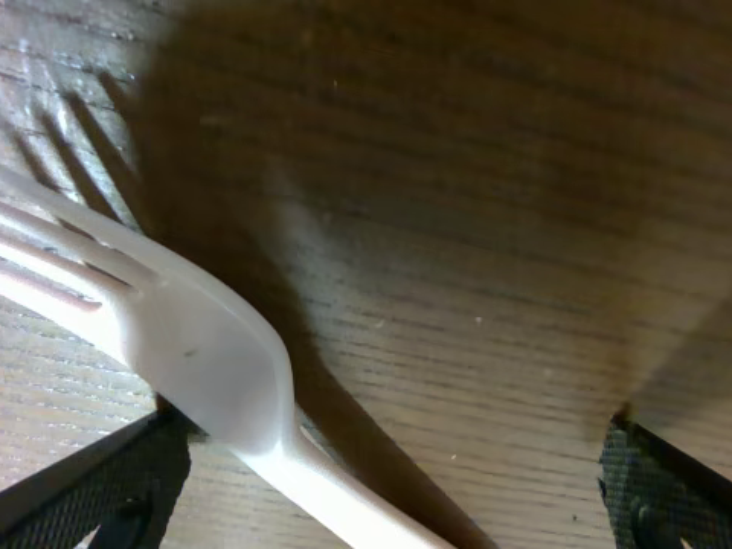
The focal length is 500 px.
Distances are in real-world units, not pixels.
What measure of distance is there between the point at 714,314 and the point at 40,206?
3.95 inches

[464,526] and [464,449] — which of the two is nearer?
[464,449]

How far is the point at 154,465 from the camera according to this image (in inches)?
3.46

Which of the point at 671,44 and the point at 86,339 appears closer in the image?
the point at 671,44

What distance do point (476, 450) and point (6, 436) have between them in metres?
0.094

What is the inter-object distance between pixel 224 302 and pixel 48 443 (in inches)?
2.32

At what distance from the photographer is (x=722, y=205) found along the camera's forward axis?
0.063 meters

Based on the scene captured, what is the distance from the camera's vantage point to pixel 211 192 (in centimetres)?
6.6

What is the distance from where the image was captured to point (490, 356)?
0.271 feet

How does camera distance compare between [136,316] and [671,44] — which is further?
[136,316]

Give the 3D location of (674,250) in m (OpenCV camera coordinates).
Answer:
(0.044, -0.003, 0.068)

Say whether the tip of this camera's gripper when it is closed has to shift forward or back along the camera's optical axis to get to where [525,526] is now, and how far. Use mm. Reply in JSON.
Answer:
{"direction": "forward", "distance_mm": 24}

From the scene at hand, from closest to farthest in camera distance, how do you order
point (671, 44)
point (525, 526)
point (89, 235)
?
point (671, 44) < point (89, 235) < point (525, 526)

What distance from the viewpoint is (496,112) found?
0.057 metres

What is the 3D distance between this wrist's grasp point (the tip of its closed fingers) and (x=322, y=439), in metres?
0.014

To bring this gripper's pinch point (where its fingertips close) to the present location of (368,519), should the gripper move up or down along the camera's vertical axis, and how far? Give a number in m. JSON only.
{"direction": "down", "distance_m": 0.018}

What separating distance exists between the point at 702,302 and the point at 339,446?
0.070 metres

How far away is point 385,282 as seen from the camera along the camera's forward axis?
7.4 cm

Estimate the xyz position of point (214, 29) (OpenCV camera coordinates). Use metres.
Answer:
(-0.016, -0.026, 0.054)

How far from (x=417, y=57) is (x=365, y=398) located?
0.195ft

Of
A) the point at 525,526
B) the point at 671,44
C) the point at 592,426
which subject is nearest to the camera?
the point at 671,44

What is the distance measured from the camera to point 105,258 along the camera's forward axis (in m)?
0.073

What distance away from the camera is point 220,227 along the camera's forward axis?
69 mm

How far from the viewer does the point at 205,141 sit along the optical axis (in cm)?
6.1

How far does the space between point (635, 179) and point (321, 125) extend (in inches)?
1.59

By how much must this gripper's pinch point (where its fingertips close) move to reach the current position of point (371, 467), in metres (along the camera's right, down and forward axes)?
(-0.003, 0.006, 0.010)

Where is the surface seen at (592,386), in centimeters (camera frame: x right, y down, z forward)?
(4.1, 2.0, 8.6)
